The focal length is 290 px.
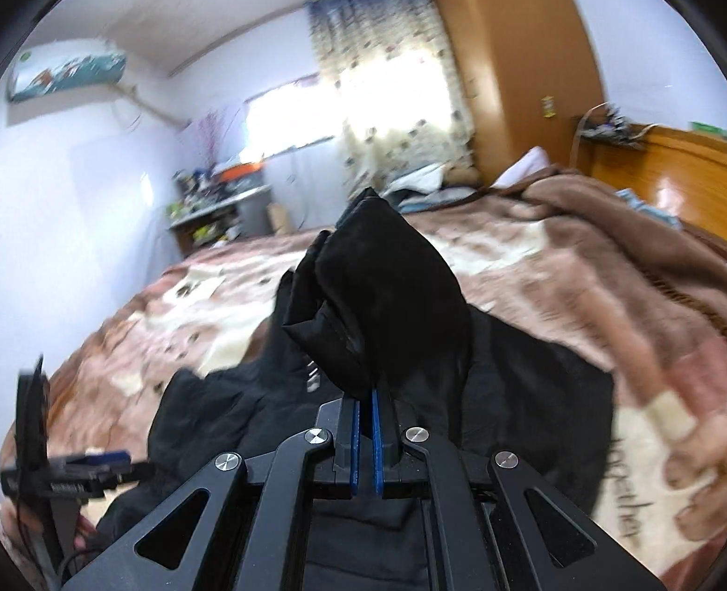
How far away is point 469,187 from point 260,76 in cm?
167.1

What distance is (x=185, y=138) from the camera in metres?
1.770

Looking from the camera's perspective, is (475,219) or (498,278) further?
(475,219)

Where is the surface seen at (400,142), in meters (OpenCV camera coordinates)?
(0.240, -0.999, 1.674)

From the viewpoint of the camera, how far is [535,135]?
2.781 ft

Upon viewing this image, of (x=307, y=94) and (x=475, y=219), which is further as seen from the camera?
(x=307, y=94)

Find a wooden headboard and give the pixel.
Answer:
[668,157]

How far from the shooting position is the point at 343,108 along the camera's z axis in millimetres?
1529

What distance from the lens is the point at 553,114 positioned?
78.0 cm

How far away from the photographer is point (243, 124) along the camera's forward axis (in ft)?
5.664

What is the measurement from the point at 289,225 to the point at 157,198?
1071mm

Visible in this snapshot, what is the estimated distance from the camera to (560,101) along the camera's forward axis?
2.433 ft

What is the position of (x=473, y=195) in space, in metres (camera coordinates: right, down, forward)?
(0.438, -0.400, 1.037)

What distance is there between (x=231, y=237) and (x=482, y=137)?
64.72 inches

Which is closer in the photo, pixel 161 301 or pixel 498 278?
pixel 498 278

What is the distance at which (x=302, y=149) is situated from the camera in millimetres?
1811

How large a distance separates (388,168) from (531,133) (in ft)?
3.412

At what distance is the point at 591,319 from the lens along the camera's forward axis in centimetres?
34.2
